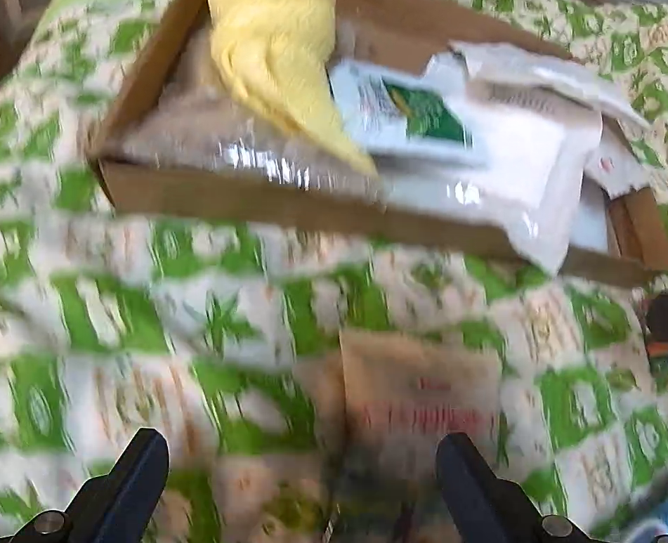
Relative to the camera, the yellow towel near (279,41) sits at a depth of 168 mm.
Relative to the camera, the blurred beige pouch near (418,392) sits at a depth of 156 mm.
Relative to the camera, the green-and-white sachet near (404,114) sits at a depth of 188 mm.
Relative to the camera, the green-patterned quilt near (109,321) sits at a depth of 140 mm.
Relative to the camera, the spot at (469,441) sits at a depth of 101 mm.
Relative to the camera, the spot at (223,345) sits at a depth of 152 mm.
The distance from the camera to the spot at (453,336) is 180 mm.
